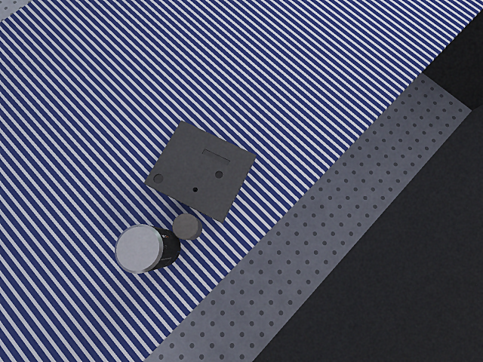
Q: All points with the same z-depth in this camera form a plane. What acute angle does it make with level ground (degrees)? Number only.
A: 14
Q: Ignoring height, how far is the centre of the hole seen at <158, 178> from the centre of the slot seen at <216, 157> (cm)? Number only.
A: 11.3
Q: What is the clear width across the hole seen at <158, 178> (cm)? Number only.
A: 1.8
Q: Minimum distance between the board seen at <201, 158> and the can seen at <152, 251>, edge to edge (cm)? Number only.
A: 5.3
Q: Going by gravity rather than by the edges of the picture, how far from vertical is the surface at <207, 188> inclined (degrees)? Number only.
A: 90
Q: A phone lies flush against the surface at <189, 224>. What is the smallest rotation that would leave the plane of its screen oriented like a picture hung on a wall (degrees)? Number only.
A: 90
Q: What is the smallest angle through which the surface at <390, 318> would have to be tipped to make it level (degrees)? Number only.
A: 90
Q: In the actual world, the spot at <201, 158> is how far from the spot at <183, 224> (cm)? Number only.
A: 13.1
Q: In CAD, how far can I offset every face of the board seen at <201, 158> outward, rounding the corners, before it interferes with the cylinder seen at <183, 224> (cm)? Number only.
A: 1.2
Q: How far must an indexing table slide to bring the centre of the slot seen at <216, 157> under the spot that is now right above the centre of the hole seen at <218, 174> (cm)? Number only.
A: 3.5
